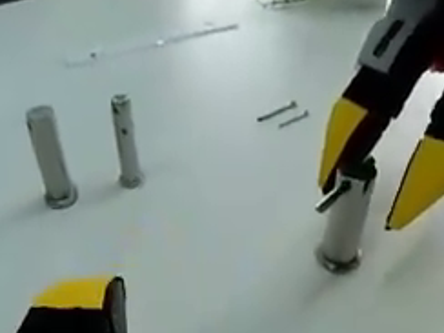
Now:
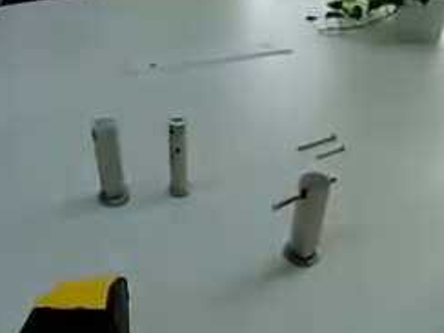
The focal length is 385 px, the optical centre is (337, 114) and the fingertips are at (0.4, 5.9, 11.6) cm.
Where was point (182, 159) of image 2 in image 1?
[131, 141]
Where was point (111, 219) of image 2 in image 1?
[61, 220]
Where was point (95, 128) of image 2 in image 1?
[30, 117]
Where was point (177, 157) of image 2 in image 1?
[124, 140]
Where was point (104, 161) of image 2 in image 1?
[44, 155]
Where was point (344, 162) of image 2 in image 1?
[309, 128]
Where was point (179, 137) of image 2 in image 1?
[123, 116]
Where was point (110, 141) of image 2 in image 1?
[48, 132]
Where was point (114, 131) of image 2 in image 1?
[52, 120]
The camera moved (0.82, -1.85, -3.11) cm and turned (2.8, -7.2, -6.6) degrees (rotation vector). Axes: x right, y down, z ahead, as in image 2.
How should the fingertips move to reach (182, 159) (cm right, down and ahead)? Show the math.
In image 1: (131, 141)
Lens distortion: too large to triangulate
Depth by eye ≈ 27.1 cm
Right of the camera ≈ -11.6 cm
Down from the camera ≈ 3.4 cm
From the fingertips = (right, down, depth) - fingertips = (-11.6, 3.4, 27.1) - (0.4, 5.9, 11.6) = (-12.0, -2.5, 15.5) cm
Between the fingers? no
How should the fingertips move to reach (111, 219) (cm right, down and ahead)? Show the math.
In image 1: (61, 220)
Lens distortion: too large to triangulate
Depth by eye ≈ 23.9 cm
Right of the camera ≈ -16.5 cm
Down from the camera ≈ 7.7 cm
From the fingertips = (right, down, depth) - fingertips = (-16.5, 7.7, 23.9) - (0.4, 5.9, 11.6) = (-16.9, 1.8, 12.3) cm
Between the fingers? no
